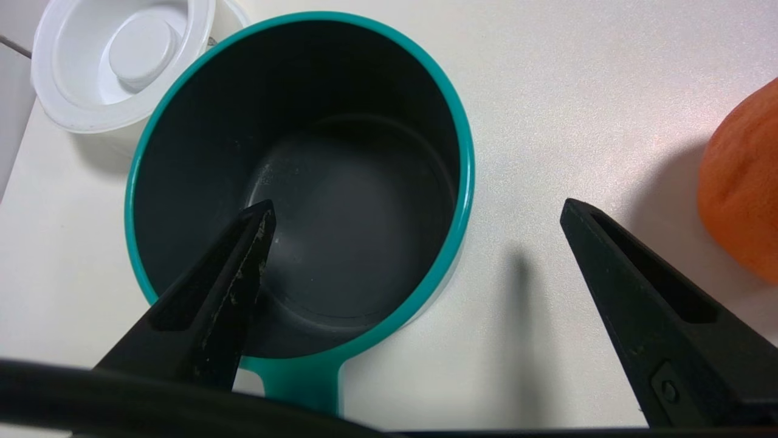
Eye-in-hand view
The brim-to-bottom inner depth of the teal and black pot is 6.2 cm.
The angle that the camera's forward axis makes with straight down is 17 degrees.
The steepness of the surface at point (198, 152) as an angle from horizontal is 88 degrees.
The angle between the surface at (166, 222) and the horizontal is 85 degrees.
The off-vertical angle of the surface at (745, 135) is 5 degrees.
